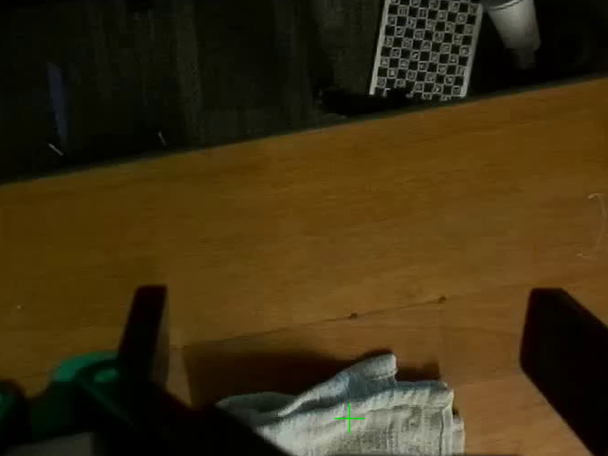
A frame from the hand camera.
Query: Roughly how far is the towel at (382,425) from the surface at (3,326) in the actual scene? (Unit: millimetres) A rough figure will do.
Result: 289 millimetres
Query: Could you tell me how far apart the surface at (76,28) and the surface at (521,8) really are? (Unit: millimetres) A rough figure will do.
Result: 803 millimetres
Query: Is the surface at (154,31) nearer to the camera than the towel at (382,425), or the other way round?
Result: the towel at (382,425)
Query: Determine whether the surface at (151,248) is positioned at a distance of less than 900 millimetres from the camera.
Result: yes
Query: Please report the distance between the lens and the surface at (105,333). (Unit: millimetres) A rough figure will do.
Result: 465 millimetres
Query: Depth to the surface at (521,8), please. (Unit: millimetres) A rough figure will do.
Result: 1249 millimetres
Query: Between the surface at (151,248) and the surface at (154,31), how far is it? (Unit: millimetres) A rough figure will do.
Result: 843 millimetres
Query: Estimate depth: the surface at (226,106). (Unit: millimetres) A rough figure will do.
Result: 1258 millimetres
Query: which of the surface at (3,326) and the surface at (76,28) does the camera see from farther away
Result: the surface at (76,28)
